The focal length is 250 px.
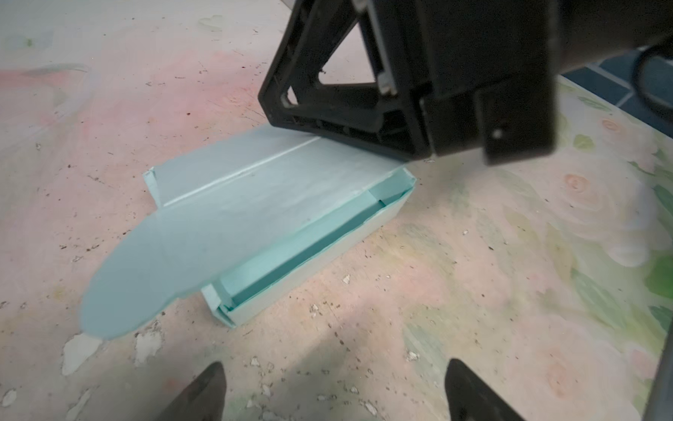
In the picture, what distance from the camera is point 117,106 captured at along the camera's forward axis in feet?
0.82

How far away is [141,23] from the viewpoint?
0.34 m

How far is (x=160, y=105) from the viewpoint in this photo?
0.26 m

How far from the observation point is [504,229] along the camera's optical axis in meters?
0.23

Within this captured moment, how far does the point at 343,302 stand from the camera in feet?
0.57

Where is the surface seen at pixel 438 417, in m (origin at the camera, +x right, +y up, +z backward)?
(0.061, -0.115, -0.146)

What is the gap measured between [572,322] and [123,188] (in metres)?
0.36

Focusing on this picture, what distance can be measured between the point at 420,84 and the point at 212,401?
0.358 feet

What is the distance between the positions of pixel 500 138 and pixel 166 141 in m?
0.27

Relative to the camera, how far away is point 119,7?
351 mm

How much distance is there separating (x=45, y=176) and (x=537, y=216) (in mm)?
426

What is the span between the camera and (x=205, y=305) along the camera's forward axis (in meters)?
0.16

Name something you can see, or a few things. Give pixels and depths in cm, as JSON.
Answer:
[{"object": "teal paper box", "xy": [314, 267], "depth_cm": 17.6}]

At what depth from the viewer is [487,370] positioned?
0.537 feet

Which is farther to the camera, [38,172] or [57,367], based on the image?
[38,172]

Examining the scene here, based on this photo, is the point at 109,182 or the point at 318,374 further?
the point at 109,182

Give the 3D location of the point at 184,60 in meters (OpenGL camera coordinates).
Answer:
(-0.178, 0.163, -0.305)
